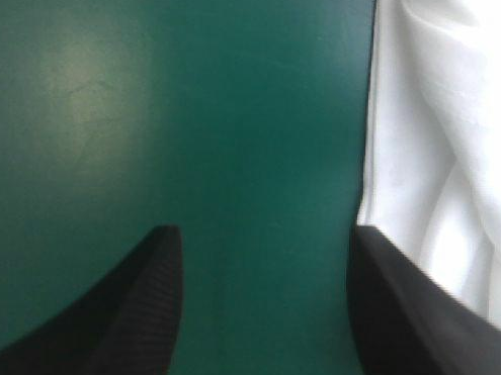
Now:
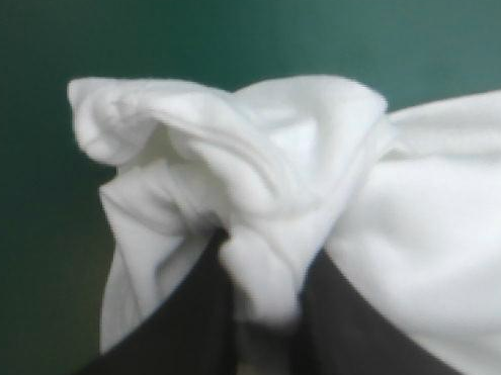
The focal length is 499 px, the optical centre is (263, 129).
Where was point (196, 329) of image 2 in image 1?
on the gripper
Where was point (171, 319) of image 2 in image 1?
on the gripper
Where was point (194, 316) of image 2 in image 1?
on the gripper
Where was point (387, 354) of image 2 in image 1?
on the gripper
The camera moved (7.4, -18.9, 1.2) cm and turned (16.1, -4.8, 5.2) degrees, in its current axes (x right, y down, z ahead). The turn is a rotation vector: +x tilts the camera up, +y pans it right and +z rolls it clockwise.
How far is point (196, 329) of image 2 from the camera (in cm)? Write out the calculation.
In image 1: it moves with the camera, so can't triangulate
Estimated depth ~ 7.5 cm
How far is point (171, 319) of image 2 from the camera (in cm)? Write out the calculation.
In image 1: it moves with the camera, so can't triangulate
Estimated depth ~ 7.7 cm
